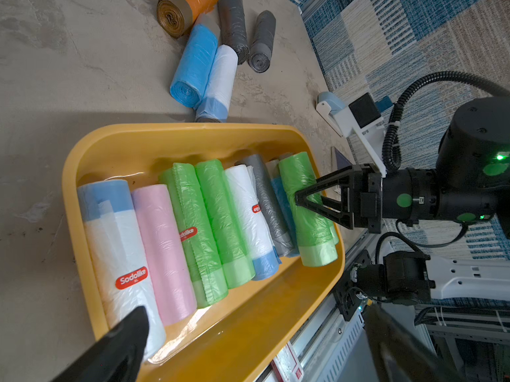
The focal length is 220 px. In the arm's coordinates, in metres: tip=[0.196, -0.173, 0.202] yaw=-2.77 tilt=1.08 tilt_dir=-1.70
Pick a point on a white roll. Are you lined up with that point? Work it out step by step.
White roll: pixel (113, 236)
Where the gripper would land if lowered straight down: (134, 301)
Error right in the image ≈ -0.040 m
Error up in the image ≈ 0.050 m
Image right, in the arm's axes = (cos(yaw), sin(yaw)) = (cos(-2.77), sin(-2.77)) = (-0.932, -0.363)
Image up, in the arm's axes = (-sin(yaw), cos(yaw)) = (0.363, -0.932)
Move = error right × image right + error up × image up = -0.040 × (-0.932, -0.363) + 0.050 × (0.363, -0.932) = (0.055, -0.032) m
Target = tip + move = (0.196, -0.173) + (0.055, -0.032) = (0.251, -0.205) m
Distance to move = √(0.055² + (-0.032)²) = 0.064 m
Lined up (within 0.02 m)? 0.064 ≥ 0.02, so no
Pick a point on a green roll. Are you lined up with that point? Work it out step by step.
Green roll: pixel (201, 257)
Where the gripper would land if lowered straight down: (134, 301)
Error right in the image ≈ 0.047 m
Error up in the image ≈ 0.040 m
Image right, in the arm's axes = (cos(yaw), sin(yaw)) = (cos(-2.77), sin(-2.77)) = (-0.932, -0.363)
Image up, in the arm's axes = (-sin(yaw), cos(yaw)) = (0.363, -0.932)
Move = error right × image right + error up × image up = 0.047 × (-0.932, -0.363) + 0.040 × (0.363, -0.932) = (-0.029, -0.054) m
Target = tip + move = (0.196, -0.173) + (-0.029, -0.054) = (0.167, -0.227) m
Distance to move = √((-0.029)² + (-0.054)²) = 0.061 m
Lined up (within 0.02 m)? 0.061 ≥ 0.02, so no
